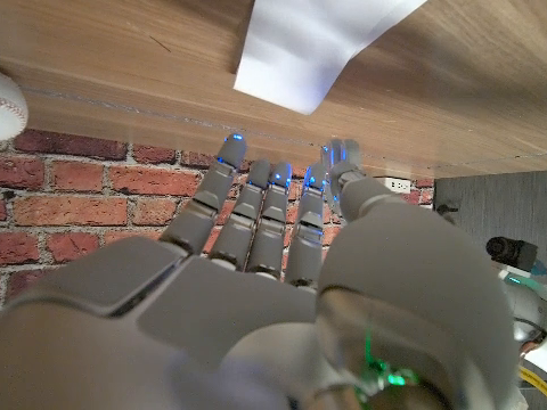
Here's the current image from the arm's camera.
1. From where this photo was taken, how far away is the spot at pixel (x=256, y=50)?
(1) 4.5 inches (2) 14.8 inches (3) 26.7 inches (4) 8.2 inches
4
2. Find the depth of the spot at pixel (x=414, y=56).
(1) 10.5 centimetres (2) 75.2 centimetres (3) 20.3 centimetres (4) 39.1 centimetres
3
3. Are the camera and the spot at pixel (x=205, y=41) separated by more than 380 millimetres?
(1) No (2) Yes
1
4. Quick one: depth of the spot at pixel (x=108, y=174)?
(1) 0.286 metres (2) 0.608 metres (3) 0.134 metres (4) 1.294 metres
2
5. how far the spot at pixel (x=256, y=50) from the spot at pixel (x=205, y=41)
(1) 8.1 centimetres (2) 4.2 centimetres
2
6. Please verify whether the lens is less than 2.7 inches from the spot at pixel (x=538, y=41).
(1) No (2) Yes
1
